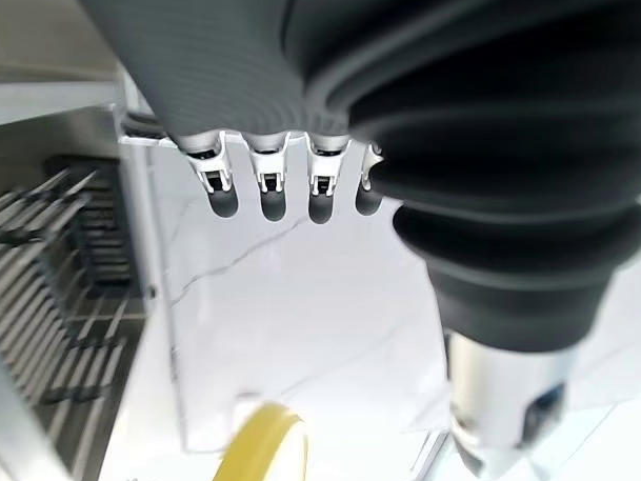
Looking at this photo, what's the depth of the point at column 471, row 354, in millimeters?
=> 75 mm
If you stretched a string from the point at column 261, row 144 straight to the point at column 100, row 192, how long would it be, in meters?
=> 0.371 m
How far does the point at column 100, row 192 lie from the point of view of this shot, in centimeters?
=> 41.3 cm
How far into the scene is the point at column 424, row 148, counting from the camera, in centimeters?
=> 6.1 cm
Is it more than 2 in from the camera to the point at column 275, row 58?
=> yes
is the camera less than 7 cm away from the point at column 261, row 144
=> no
